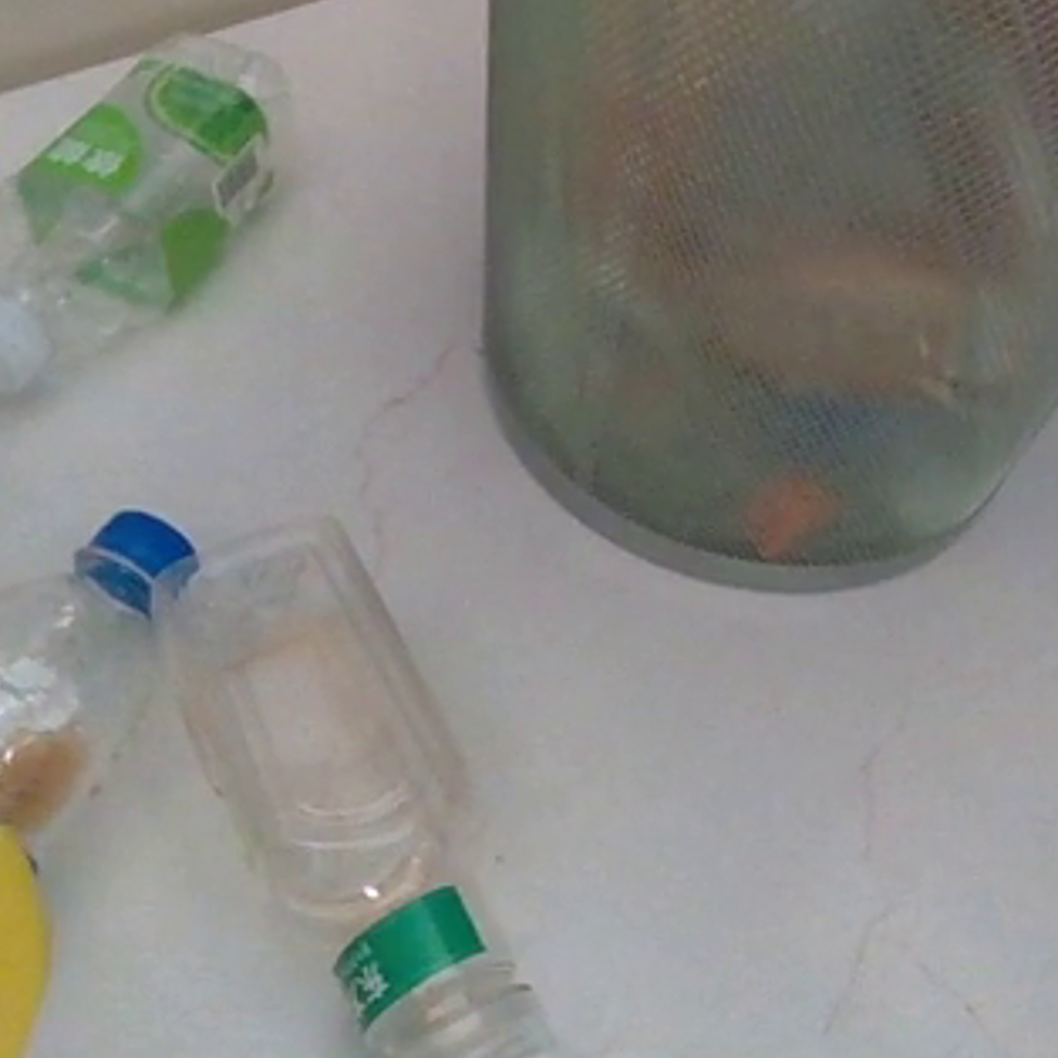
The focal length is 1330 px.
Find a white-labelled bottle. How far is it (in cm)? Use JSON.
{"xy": [321, 742], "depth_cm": 39.2}
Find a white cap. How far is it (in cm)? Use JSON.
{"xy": [8, 338], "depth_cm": 42.9}
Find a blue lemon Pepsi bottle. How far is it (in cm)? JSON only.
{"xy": [28, 685], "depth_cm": 34.2}
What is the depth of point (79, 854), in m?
0.361
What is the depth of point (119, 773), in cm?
37.8
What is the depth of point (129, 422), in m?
0.457
